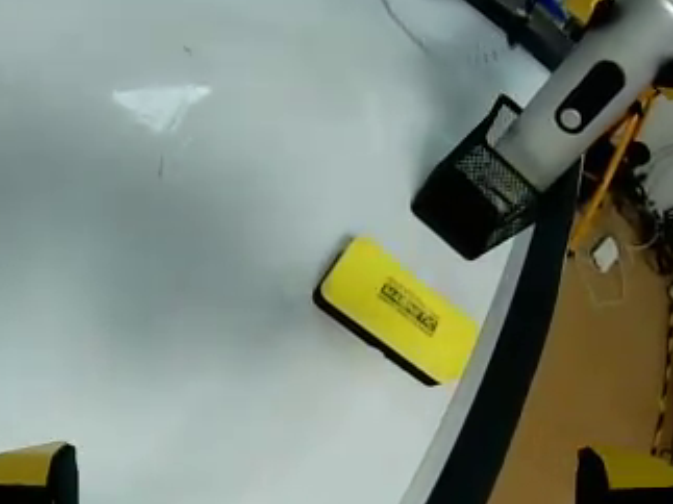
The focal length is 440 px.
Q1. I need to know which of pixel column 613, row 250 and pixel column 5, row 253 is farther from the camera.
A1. pixel column 613, row 250

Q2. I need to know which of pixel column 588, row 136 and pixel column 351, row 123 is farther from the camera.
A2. pixel column 351, row 123

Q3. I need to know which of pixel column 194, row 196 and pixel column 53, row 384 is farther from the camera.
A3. pixel column 194, row 196

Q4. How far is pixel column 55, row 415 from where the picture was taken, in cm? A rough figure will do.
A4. roughly 19 cm

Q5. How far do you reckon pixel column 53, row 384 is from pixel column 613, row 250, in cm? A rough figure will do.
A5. roughly 215 cm

